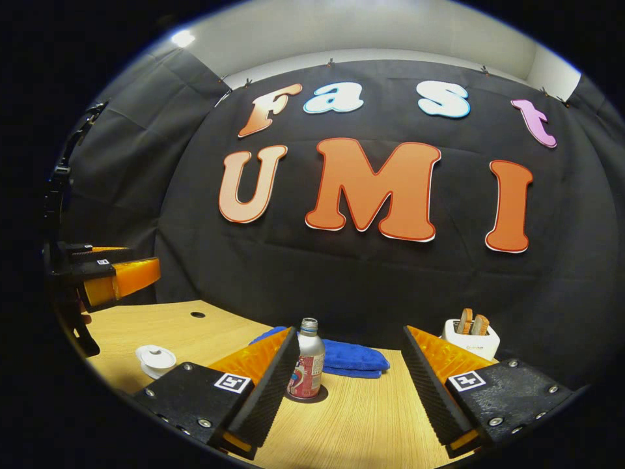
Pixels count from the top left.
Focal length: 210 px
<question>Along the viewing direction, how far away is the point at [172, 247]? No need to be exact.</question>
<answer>95 centimetres</answer>
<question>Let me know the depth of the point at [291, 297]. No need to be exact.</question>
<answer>71 centimetres</answer>
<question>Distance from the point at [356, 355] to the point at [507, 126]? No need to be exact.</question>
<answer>108 centimetres</answer>
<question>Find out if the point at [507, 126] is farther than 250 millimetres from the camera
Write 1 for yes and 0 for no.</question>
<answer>1</answer>
